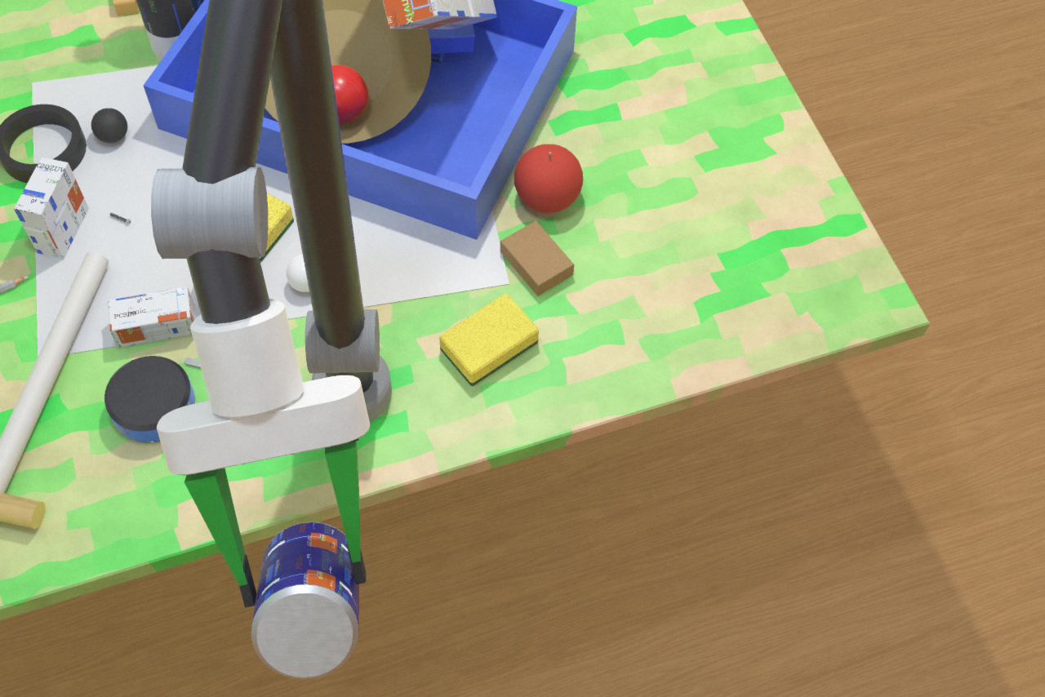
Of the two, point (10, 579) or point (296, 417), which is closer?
point (296, 417)

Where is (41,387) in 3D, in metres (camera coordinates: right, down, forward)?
(-0.485, 0.039, 1.320)

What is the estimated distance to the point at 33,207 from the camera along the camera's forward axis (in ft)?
4.446

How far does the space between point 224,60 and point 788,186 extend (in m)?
0.820

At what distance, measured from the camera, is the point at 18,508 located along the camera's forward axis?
125.1cm

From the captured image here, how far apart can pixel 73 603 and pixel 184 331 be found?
753 millimetres

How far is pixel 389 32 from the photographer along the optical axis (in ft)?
4.984

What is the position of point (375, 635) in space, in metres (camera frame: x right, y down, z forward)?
(-0.214, 0.420, 1.918)

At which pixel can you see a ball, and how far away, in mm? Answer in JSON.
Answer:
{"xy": [108, 125], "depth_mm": 1472}

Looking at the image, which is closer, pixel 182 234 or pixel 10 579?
pixel 182 234

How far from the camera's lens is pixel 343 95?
1.444 meters

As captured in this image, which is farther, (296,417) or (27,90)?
(27,90)

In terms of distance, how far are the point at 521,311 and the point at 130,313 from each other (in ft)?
1.323

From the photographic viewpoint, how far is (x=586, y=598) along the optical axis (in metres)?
1.952

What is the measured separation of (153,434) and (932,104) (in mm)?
1692

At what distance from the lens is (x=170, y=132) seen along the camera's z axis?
4.959ft

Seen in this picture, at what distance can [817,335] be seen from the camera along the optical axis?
1.396m

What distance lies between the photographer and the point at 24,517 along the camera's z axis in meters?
1.250
